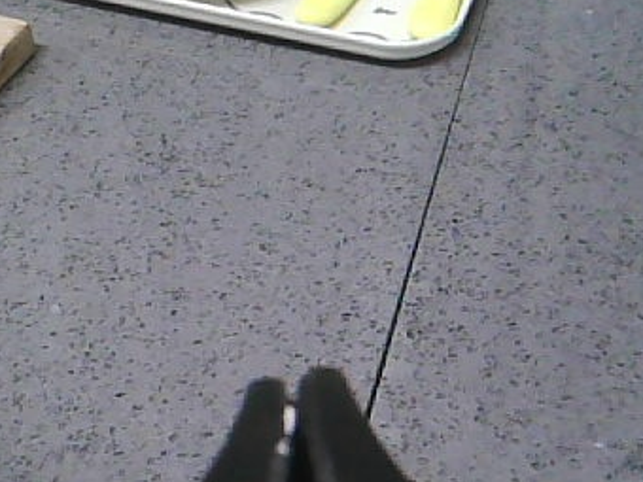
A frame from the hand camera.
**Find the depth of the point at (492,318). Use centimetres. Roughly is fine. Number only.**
34

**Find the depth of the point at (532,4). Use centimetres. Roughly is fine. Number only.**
48

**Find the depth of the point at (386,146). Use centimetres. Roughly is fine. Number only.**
40

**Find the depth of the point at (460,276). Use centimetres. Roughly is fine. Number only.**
35

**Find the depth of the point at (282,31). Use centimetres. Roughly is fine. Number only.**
45

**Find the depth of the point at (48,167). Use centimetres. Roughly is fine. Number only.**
39

